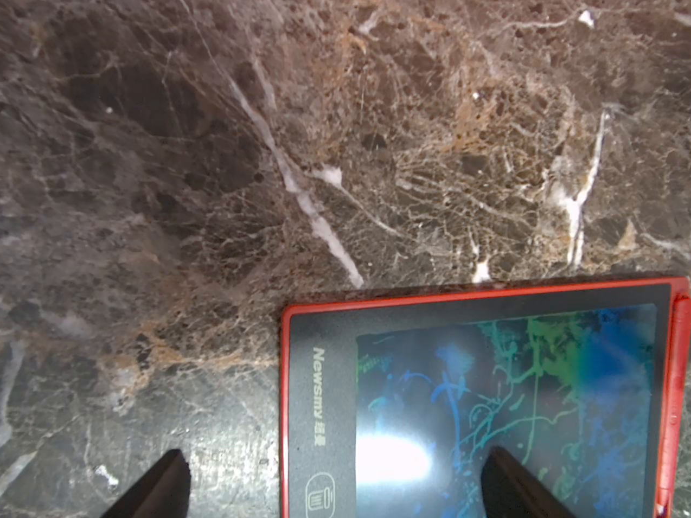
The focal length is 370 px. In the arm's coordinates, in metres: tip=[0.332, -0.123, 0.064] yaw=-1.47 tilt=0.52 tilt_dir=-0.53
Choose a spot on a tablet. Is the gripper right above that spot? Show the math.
Tablet: pixel (545, 371)
Spot straight below the gripper: (298, 401)
Error right in the picture ≈ 0.118 m
Error up in the picture ≈ -0.001 m
Picture right, in the arm's axes = (cos(yaw), sin(yaw)) = (cos(-1.47), sin(-1.47)) = (0.101, -0.995)
Picture up, in the arm's axes = (-sin(yaw), cos(yaw)) = (0.995, 0.101)
Move = error right * picture right + error up * picture up = 0.118 * (0.101, -0.995) + (-0.001) * (0.995, 0.101) = (0.011, -0.118) m
New position = tip + move = (0.332, -0.123) + (0.011, -0.118) = (0.343, -0.241) m
Distance to move = sqrt(0.011^2 + (-0.118)^2) = 0.119 m
Lined up (within 0.02 m)? 0.119 >= 0.02, so no
